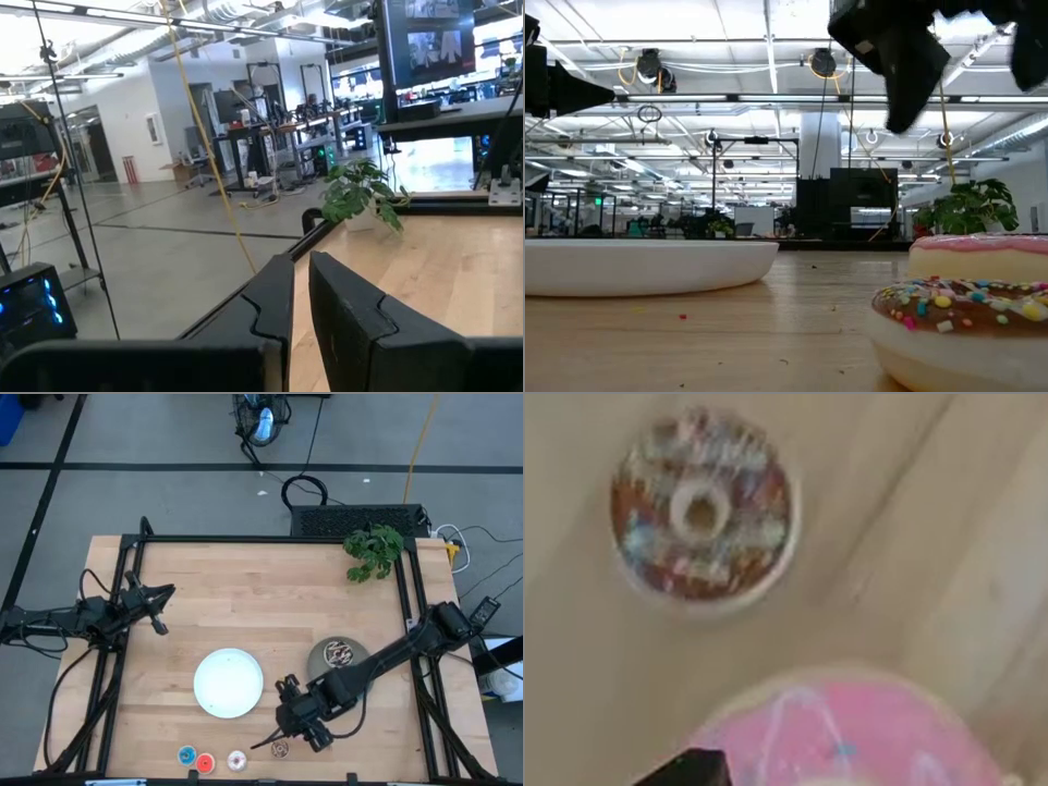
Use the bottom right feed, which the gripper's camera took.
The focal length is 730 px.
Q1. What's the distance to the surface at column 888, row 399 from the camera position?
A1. 7.7 inches

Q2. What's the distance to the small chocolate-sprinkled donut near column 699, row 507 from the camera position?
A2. 7.0 inches

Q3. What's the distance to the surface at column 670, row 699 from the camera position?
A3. 7.5 inches

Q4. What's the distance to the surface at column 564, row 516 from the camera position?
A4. 7.8 inches

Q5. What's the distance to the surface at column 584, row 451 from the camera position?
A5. 7.8 inches

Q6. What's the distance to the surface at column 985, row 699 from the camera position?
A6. 7.3 inches

